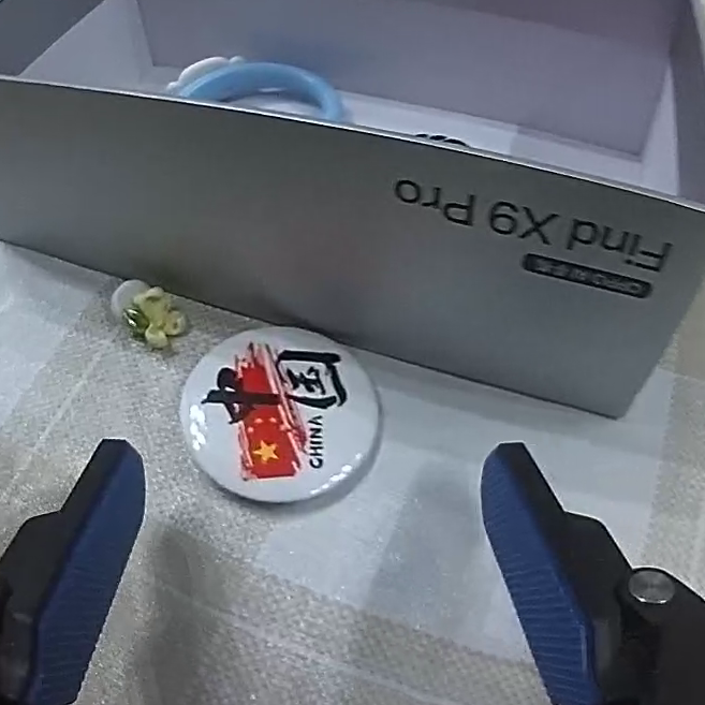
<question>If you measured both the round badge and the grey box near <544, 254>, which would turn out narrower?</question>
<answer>the round badge</answer>
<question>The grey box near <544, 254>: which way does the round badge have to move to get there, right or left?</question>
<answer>right</answer>
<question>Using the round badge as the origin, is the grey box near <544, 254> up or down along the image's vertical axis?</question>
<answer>up</answer>
